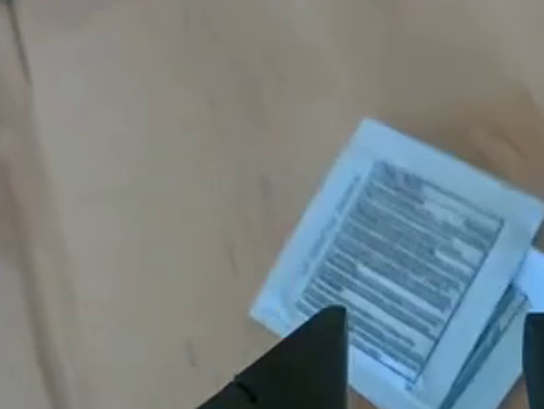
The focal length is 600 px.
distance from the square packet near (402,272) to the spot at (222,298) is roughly 2 inches
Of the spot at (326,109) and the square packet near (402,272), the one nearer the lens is the square packet near (402,272).
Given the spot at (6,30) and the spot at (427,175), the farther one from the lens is the spot at (6,30).
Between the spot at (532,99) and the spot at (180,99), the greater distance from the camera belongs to the spot at (180,99).
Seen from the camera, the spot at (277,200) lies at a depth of 6 inches.
